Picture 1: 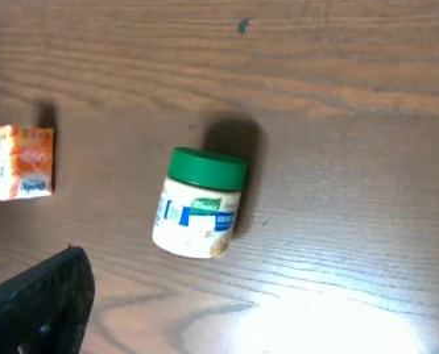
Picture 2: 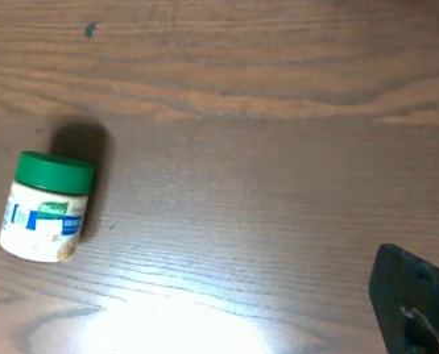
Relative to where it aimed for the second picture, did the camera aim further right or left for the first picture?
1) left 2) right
1

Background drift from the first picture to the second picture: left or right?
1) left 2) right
1

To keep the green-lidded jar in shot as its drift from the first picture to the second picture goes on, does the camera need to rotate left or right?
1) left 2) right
1

